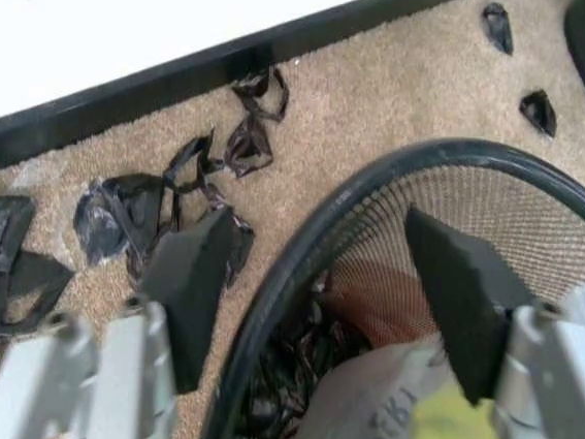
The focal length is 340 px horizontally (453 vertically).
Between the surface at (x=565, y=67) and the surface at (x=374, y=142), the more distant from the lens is the surface at (x=565, y=67).
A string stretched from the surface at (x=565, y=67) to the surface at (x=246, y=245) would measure 619 millimeters.
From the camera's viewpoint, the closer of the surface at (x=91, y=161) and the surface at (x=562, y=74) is the surface at (x=91, y=161).
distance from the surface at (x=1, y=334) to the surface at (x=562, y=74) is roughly 830 millimeters
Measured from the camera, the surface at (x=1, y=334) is 293 millimeters away.
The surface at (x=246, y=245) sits 376 millimeters from the camera.
